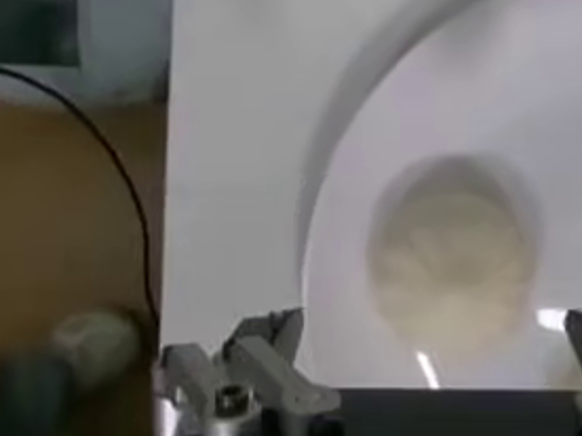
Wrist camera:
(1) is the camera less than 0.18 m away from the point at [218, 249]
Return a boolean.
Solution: false
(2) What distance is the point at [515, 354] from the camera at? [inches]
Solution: Looks like 13.8 in.
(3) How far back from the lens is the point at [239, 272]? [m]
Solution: 0.375 m or so.
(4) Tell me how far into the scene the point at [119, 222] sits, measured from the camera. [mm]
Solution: Roughly 1213 mm from the viewpoint.
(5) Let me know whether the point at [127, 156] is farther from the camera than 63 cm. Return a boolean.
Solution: true
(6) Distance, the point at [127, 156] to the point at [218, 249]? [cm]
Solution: Looks like 82.8 cm.
